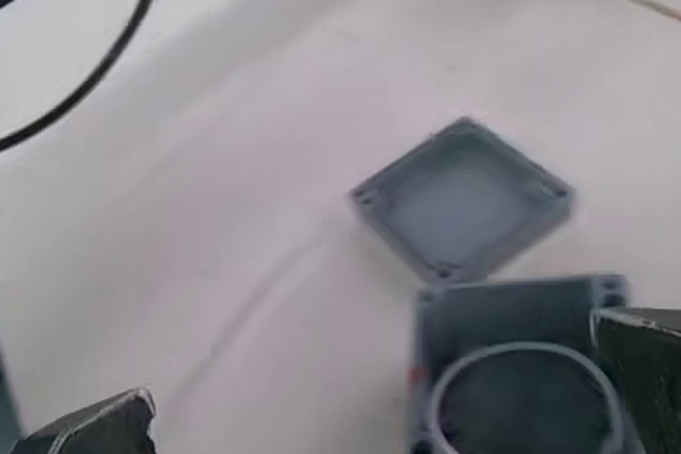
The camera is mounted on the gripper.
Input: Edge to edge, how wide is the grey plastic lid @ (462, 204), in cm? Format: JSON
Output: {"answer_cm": 7.2}
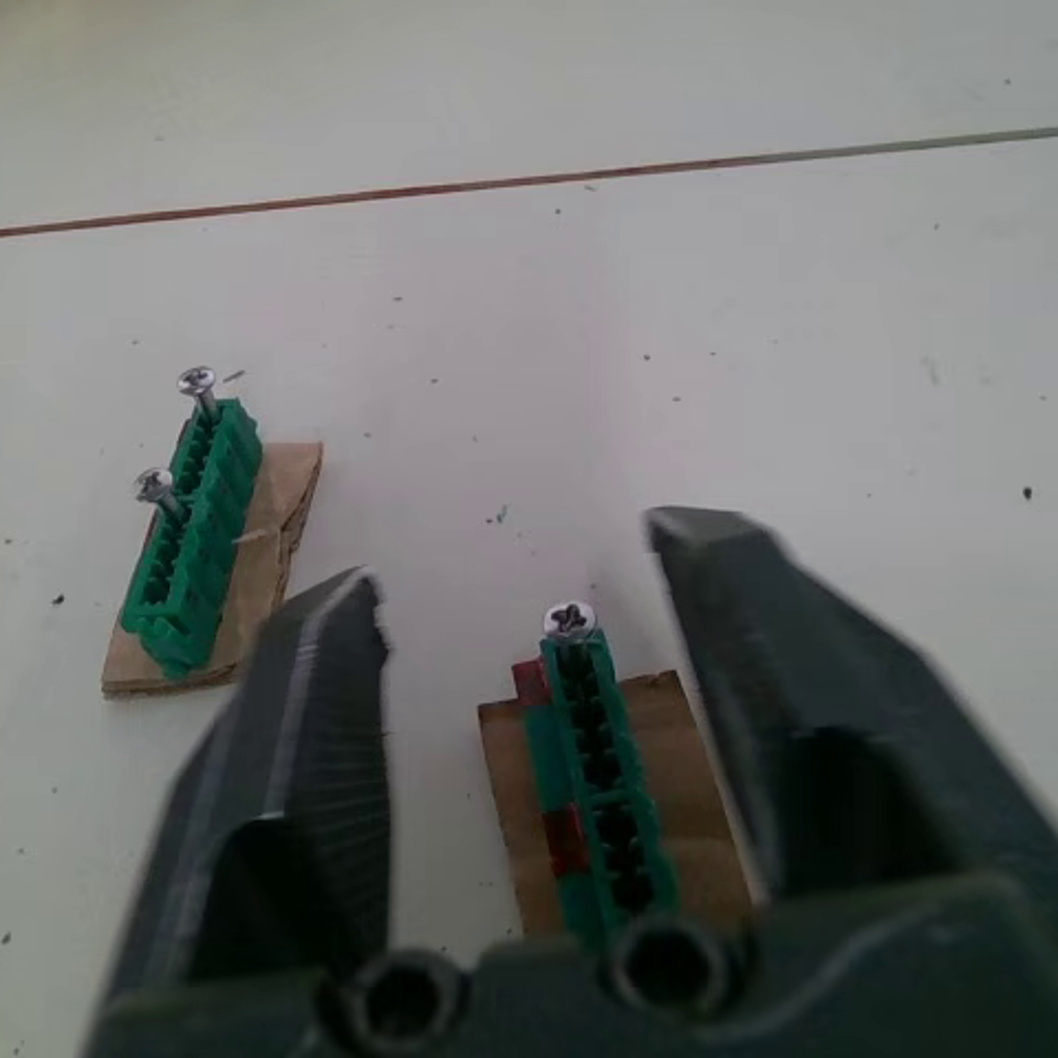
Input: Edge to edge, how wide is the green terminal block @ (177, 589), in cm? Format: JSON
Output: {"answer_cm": 1.3}
